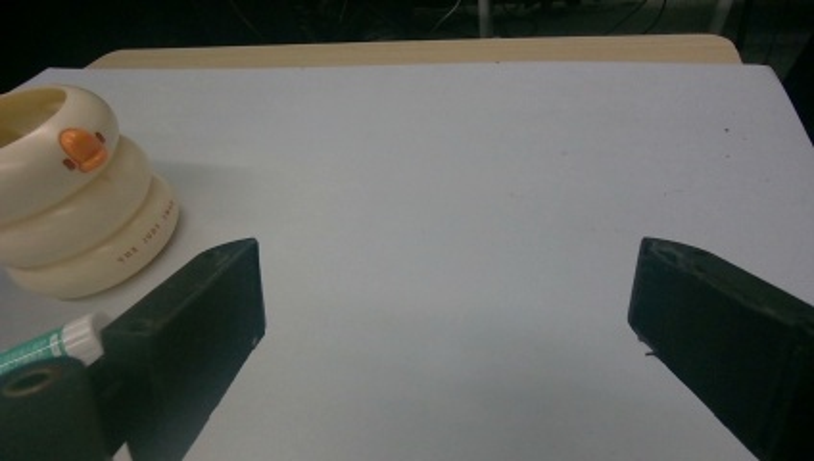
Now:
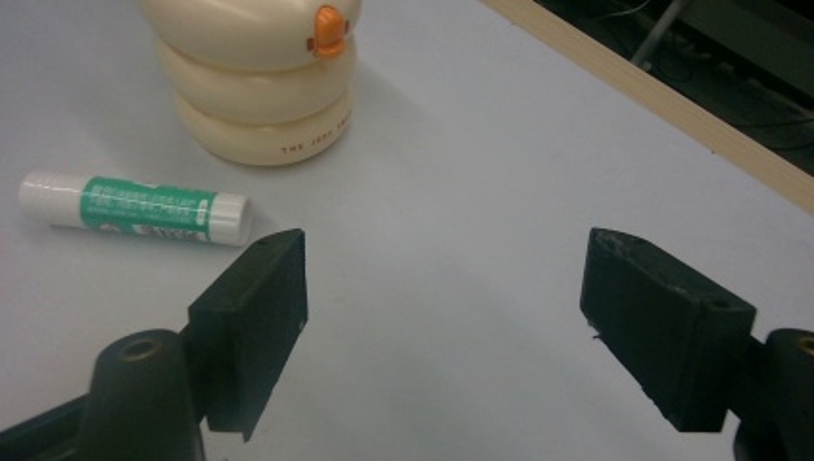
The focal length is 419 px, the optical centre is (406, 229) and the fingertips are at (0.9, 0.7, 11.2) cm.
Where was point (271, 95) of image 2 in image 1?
[78, 219]
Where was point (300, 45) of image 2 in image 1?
[62, 168]
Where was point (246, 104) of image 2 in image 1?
[57, 239]
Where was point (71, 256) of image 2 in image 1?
out of view
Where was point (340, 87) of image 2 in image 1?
[142, 185]
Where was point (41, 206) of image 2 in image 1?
out of view
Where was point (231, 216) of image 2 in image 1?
[82, 333]
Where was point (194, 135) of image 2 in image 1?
[42, 293]
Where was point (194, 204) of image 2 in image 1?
[46, 342]
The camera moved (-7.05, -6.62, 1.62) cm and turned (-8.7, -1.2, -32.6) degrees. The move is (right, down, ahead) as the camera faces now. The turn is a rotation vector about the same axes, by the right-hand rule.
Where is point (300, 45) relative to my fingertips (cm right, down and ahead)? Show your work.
Same point in image 1: (62, 168)
Lens distortion: small
Without the rotation = (62, 168) rotated by (8.7, 1.2, 32.6) degrees = (162, -80)
Shift in x = 162 − 300 = -138 px
Pixels from centre = 162 − 406 = -244 px
Depth = (focal length × move right − pixels from centre × move ahead) / shift = (419 × (-7.05) − (-244) × 1.62) / (-138) = (-2953.95 − (-395.28)) / (-138) = -2558.67 / (-138) = 18.5 cm
Right of the camera = (x − centre x) × depth / focal length = (300 − 406) × 18.5 / 419 = -4.7 cm
Down from the camera = (y − centre y) × depth / focal length = (45 − 229) × 18.5 / 419 = -8.1 cm
Offset = (right, down, depth) − fingertips = (-4.7, -8.1, 18.5) − (0.9, 0.7, 11.2) = (-5.6, -8.8, 7.3) cm
Between the fingers? no
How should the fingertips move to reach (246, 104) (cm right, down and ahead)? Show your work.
Same point in image 1: (57, 239)
Lens distortion: small
Without the rotation = (57, 239) rotated by (8.7, 1.2, 32.6) degrees = (125, -14)
Shift in x = 125 − 246 = -121 px
Pixels from centre = 125 − 406 = -281 px
Depth = (focal length × move right − pixels from centre × move ahead) / shift = (419 × (-7.05) − (-281) × 1.62) / (-121) = (-2953.95 − (-455.22)) / (-121) = -2498.73 / (-121) = 20.7 cm
Right of the camera = (x − centre x) × depth / focal length = (246 − 406) × 20.7 / 419 = -7.9 cm
Down from the camera = (y − centre y) × depth / focal length = (104 − 229) × 20.7 / 419 = -6.2 cm
Offset = (right, down, depth) − fingertips = (-7.9, -6.2, 20.7) − (0.9, 0.7, 11.2) = (-8.8, -6.9, 9.5) cm
Between the fingers? no
